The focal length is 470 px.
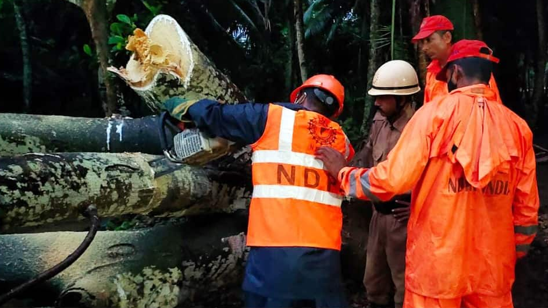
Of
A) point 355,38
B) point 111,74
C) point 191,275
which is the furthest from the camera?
point 355,38

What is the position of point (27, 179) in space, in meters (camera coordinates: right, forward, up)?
(-1.18, 2.27, -0.12)

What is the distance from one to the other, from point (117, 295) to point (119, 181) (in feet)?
2.12

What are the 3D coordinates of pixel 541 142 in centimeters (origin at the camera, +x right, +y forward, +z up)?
(335, 591, 14)

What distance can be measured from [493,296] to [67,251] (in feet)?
7.53

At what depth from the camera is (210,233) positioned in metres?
3.16

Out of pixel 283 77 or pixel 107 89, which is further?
pixel 283 77

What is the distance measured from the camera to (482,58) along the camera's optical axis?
2179 mm

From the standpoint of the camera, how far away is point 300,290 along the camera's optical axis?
2.18 metres

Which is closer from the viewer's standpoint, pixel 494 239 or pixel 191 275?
pixel 494 239

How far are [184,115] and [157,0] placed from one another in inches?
124

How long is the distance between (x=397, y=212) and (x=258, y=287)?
3.34 ft

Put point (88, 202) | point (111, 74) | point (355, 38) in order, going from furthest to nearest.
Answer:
1. point (355, 38)
2. point (111, 74)
3. point (88, 202)

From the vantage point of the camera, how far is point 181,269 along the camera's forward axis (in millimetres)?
2927

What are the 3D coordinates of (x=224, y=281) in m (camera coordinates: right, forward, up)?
(-0.33, 3.18, -0.85)

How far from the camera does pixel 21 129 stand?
10.1ft

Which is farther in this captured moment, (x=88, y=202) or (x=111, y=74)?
(x=111, y=74)

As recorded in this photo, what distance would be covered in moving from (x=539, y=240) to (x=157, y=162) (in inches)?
122

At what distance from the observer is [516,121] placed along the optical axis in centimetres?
221

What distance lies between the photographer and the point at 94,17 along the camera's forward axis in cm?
479

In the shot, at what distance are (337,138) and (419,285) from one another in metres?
0.78

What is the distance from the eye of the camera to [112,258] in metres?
2.78

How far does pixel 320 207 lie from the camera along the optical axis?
7.41ft
